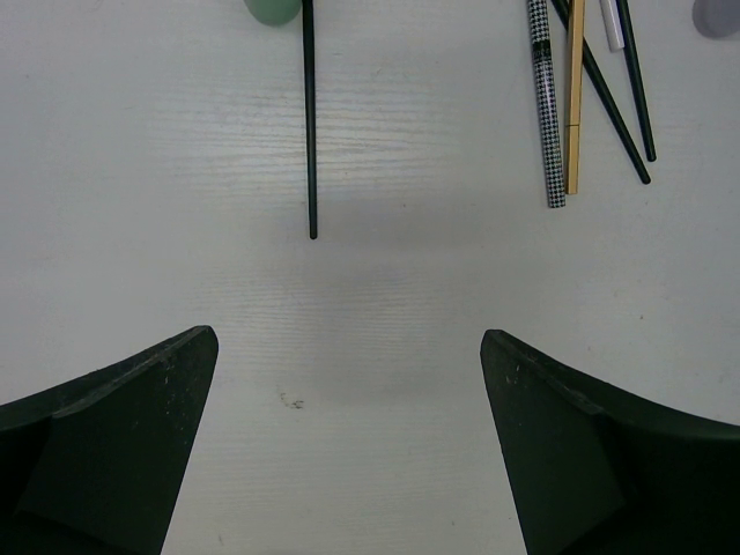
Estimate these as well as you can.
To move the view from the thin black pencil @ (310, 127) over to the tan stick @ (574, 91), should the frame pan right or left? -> right
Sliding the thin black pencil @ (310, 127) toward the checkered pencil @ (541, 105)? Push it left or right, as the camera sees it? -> right
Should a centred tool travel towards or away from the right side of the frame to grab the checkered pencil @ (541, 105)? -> towards
